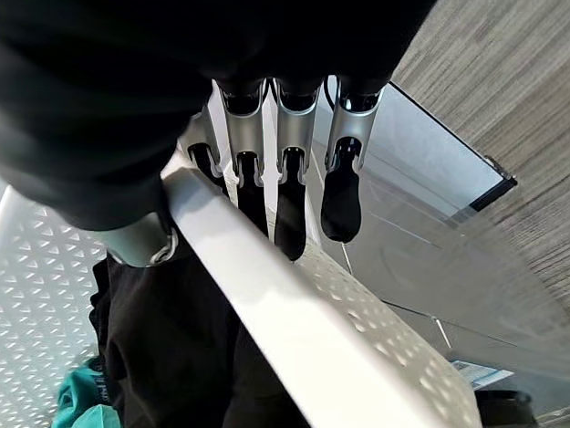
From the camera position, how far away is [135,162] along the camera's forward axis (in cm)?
6.0

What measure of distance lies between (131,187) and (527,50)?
4.435 ft

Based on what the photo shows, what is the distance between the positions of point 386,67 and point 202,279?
93mm

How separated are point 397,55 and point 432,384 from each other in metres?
0.08

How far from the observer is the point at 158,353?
10.5 cm

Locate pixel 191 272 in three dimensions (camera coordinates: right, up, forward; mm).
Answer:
(-38, -24, 113)

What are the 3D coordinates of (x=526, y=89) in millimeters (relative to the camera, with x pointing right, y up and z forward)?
(752, 385, 956)

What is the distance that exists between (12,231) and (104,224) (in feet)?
0.43

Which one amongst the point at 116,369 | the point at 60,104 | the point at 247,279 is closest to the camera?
the point at 60,104

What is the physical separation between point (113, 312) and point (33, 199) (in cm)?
7.2

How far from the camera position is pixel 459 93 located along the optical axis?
1175mm

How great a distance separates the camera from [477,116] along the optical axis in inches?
41.97

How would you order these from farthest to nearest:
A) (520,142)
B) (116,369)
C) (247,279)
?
1. (520,142)
2. (116,369)
3. (247,279)

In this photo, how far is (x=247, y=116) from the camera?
0.11 metres

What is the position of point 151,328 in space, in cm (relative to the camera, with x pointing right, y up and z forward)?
(-5.1, -4.4, 10.5)

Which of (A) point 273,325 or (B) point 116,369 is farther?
(B) point 116,369

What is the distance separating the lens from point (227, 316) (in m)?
0.11

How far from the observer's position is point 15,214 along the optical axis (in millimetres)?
145

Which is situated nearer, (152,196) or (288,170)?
(152,196)

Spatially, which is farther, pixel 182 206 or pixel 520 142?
pixel 520 142

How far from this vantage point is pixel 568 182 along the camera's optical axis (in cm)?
80.7

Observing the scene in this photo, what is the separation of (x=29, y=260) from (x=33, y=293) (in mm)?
29

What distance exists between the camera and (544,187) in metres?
0.84
